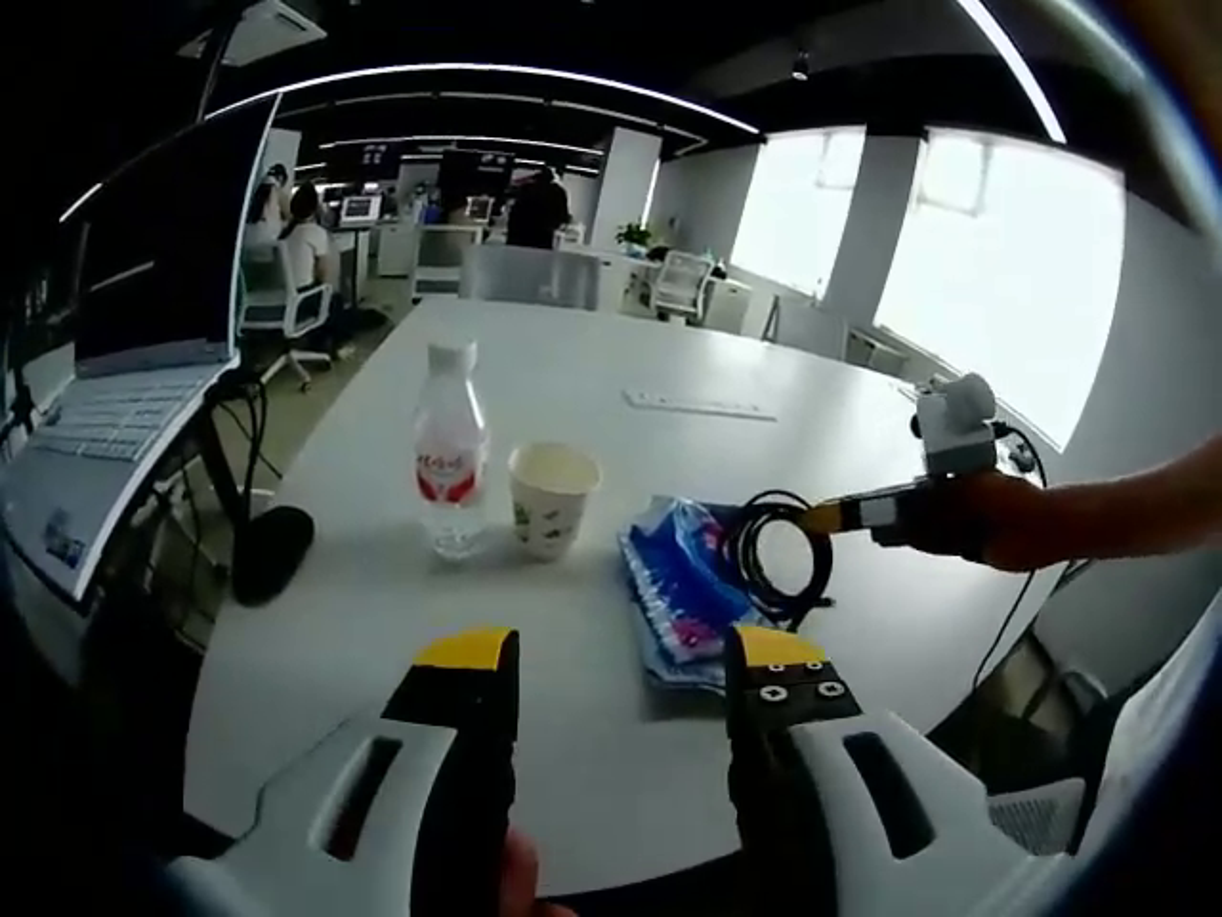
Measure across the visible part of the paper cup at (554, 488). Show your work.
True span ≈ 9.5 cm
Endpoints: (554, 444), (554, 558)
Apparent span = 558 - 444 = 114 px
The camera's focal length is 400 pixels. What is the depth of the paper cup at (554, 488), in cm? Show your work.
Depth = focal length × true span / apparent span = 400 × 9.5 / 114 = 33.3 cm
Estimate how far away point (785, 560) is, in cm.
39.0
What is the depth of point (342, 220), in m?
2.287
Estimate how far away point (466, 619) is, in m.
0.262
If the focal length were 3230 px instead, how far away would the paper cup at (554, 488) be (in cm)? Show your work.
Depth = focal length × true span / apparent span = 3230 × 9.5 / 114 = 269.2 cm
